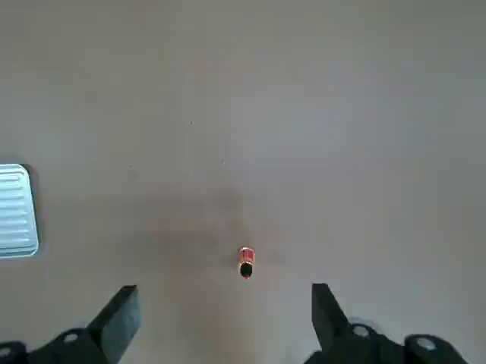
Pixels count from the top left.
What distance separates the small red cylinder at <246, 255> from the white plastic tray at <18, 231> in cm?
49.2
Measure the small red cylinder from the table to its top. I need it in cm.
9.8
